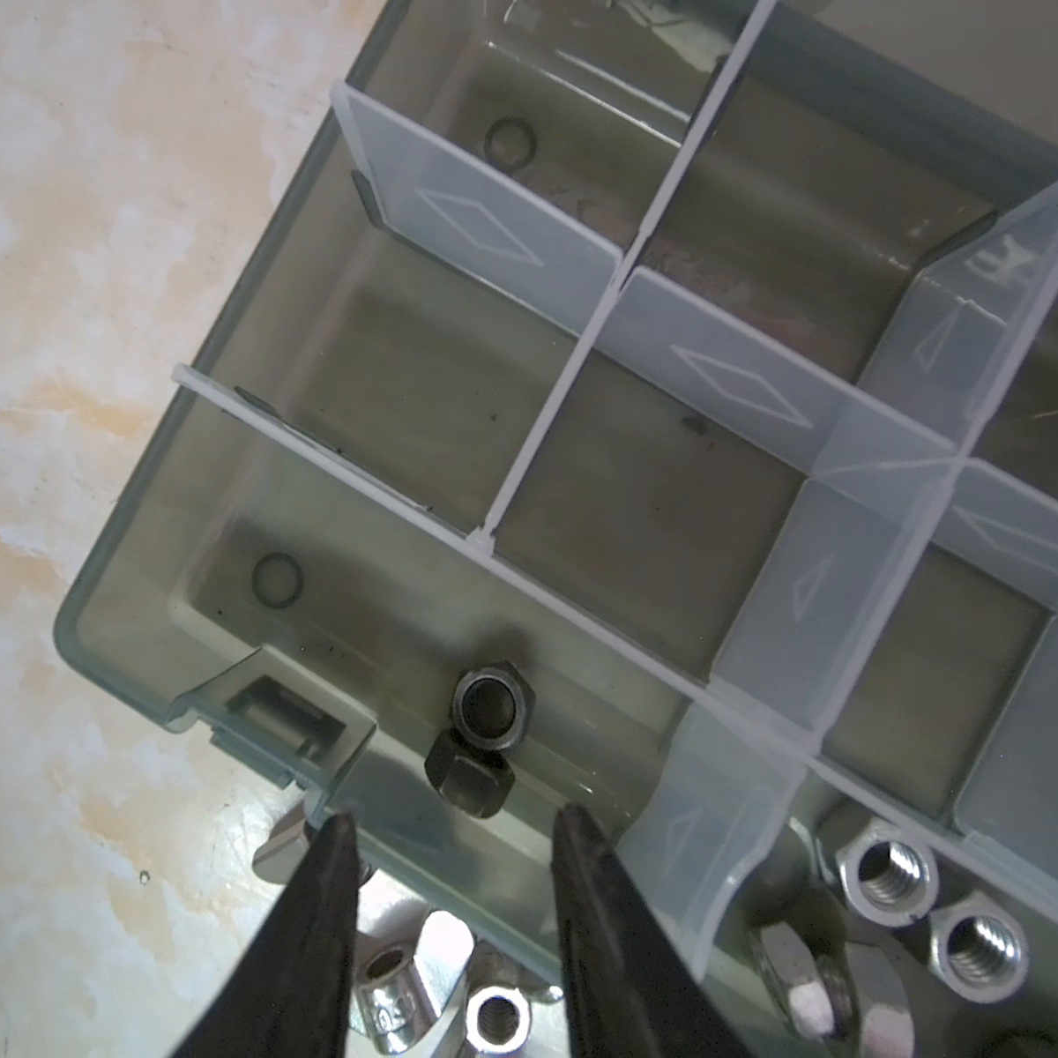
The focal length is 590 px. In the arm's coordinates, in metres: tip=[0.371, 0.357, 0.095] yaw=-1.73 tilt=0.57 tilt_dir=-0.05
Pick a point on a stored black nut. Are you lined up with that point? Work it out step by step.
Stored black nut: at (469, 773)
Going straight down, the gripper lands at: (481, 746)
Offset right in the image ≈ -0.003 m
Offset up in the image ≈ -0.006 m
Image right, in the arm's axes = (cos(yaw), sin(yaw)) = (cos(-1.73), sin(-1.73)) = (-0.159, -0.987)
Image up, in the arm's axes = (-sin(yaw), cos(yaw)) = (0.987, -0.159)
Move = offset right * image right + offset up * image up = -0.003 * (-0.159, -0.987) + (-0.006) * (0.987, -0.159) = (-0.005, 0.004) m
Target = tip + move = (0.371, 0.357) + (-0.005, 0.004) = (0.366, 0.361) m
Length of the move = sqrt((-0.005)^2 + 0.004^2) = 0.006 m
Lined up (within 0.02 m)? 0.006 < 0.02, so yes
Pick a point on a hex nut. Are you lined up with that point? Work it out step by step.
Hex nut: at (492, 703)
Going straight down, the gripper lands at: (481, 746)
Offset right in the image ≈ 0.003 m
Offset up in the image ≈ 0.010 m
Image right, in the arm's axes = (cos(yaw), sin(yaw)) = (cos(-1.73), sin(-1.73)) = (-0.159, -0.987)
Image up, in the arm's axes = (-sin(yaw), cos(yaw)) = (0.987, -0.159)
Move = offset right * image right + offset up * image up = 0.003 * (-0.159, -0.987) + 0.010 * (0.987, -0.159) = (0.009, -0.005) m
Target = tip + move = (0.371, 0.357) + (0.009, -0.005) = (0.380, 0.352) m
Length of the move = sqrt(0.009^2 + (-0.005)^2) = 0.010 m
Lined up (within 0.02 m)? 0.010 < 0.02, so yes
